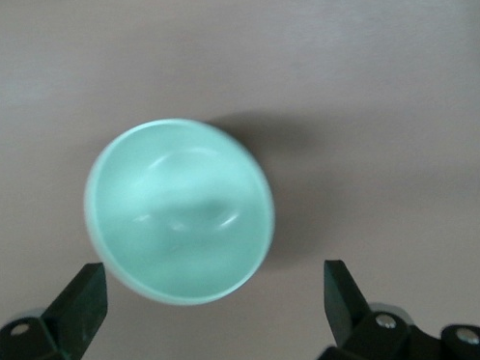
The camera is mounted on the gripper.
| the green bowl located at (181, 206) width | 13.8 centimeters |
